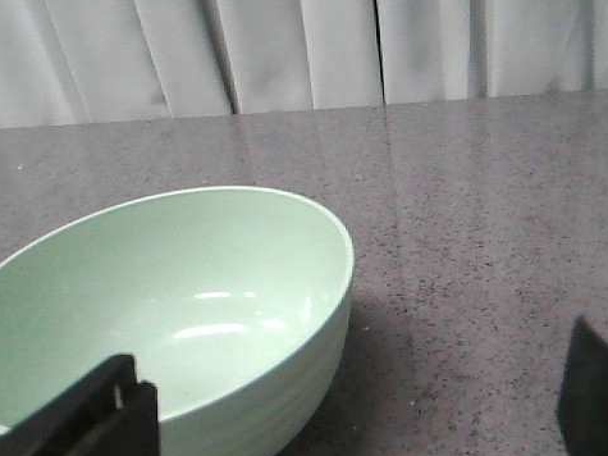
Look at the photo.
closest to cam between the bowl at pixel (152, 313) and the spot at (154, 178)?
I'd say the bowl at pixel (152, 313).
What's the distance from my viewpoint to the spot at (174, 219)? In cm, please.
About 40.0 centimeters.
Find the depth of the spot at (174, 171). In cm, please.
About 69.2 centimeters from the camera.
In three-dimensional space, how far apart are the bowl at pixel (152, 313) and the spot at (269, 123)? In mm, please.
About 420 millimeters, straight-line.
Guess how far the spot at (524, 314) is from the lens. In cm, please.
Close to 39.7 centimeters.
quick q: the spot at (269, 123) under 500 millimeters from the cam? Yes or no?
No
